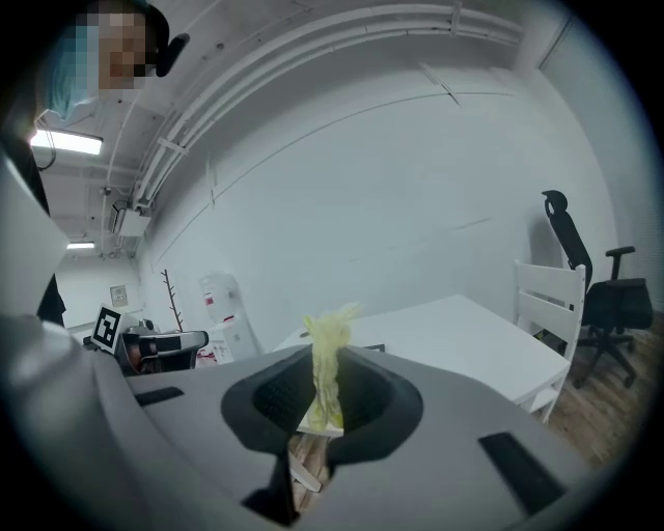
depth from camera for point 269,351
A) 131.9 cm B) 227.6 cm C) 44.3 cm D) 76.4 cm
A
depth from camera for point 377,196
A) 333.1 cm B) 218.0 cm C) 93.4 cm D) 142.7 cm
C
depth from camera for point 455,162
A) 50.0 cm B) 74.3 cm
B
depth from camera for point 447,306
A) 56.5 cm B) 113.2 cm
A
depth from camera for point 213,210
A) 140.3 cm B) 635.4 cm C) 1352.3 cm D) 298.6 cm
A
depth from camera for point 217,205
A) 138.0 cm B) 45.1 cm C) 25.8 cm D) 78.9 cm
A
